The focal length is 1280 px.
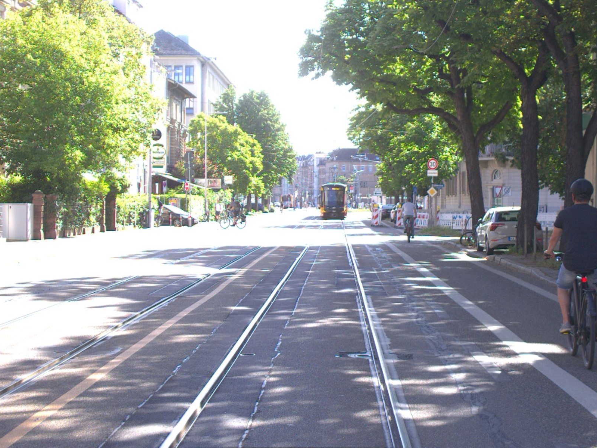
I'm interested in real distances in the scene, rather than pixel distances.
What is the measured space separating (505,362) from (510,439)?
4206mm

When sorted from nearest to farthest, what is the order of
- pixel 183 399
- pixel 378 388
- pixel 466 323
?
1. pixel 183 399
2. pixel 378 388
3. pixel 466 323

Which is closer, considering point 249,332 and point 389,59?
point 249,332

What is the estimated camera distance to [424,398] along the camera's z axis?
1033 centimetres

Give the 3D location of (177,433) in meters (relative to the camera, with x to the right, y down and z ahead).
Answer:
(-0.83, 1.42, 8.71)

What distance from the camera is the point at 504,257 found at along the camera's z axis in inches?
1382

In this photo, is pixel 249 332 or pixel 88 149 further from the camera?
pixel 88 149

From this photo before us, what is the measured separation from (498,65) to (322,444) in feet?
115

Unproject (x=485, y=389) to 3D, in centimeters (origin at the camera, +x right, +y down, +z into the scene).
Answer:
(159, 139, 1088)

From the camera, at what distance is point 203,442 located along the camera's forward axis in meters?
8.28

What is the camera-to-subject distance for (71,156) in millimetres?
48189

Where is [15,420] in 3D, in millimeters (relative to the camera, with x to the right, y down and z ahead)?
(-2001, 1375, 9019)

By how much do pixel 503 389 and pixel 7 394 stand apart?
13.5 feet

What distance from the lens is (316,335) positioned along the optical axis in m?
14.9

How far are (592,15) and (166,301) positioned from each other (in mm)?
11499

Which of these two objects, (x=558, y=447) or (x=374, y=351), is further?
(x=374, y=351)

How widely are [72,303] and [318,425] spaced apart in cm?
1105

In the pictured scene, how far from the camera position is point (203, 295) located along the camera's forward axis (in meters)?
21.3

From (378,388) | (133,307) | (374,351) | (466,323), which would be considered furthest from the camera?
(133,307)

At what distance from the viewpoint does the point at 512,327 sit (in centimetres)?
1626

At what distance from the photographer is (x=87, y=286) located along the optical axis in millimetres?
23074

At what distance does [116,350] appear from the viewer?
1336 cm

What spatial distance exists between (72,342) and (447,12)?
70.2ft
